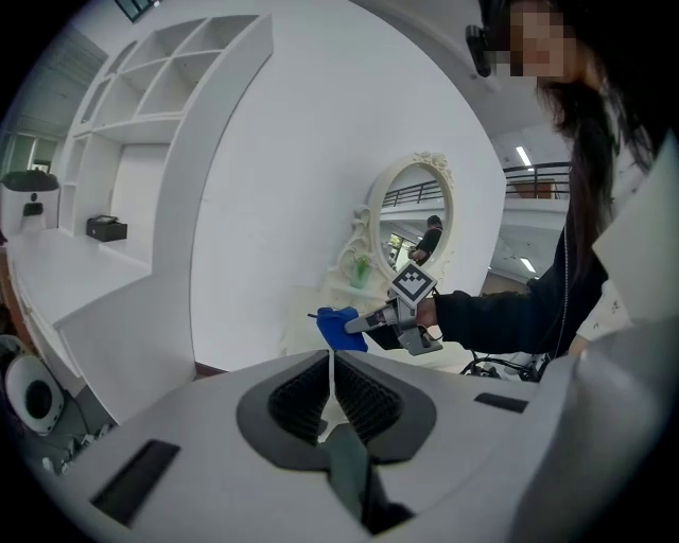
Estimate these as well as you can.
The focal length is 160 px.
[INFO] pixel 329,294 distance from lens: 59.6 centimetres
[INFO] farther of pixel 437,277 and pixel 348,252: pixel 437,277
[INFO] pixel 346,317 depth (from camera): 32.6 centimetres
